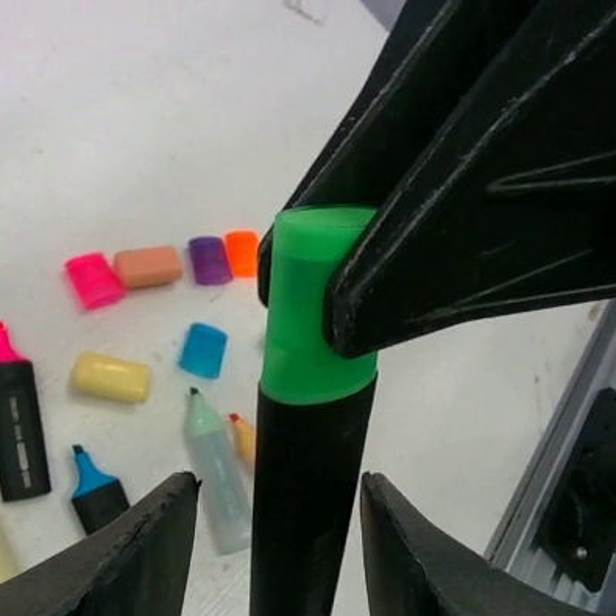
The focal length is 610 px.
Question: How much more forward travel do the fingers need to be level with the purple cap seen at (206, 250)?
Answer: 260 millimetres

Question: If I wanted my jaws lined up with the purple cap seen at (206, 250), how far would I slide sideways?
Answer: left: 66 millimetres

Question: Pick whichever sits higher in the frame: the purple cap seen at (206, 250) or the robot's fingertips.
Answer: the purple cap seen at (206, 250)

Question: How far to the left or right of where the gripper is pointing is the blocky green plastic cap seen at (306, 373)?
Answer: right: 6 millimetres

